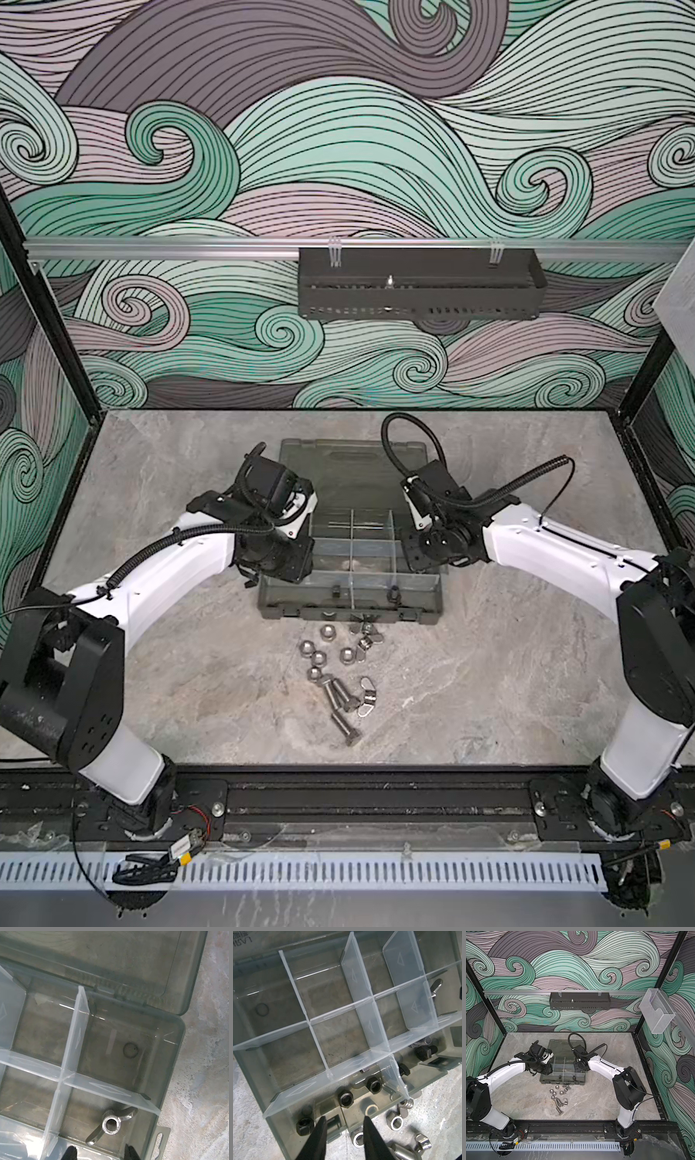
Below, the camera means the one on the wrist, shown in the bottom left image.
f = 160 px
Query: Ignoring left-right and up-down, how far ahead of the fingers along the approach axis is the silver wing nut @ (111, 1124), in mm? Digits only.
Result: 56
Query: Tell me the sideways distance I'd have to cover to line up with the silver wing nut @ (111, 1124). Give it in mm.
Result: right 14
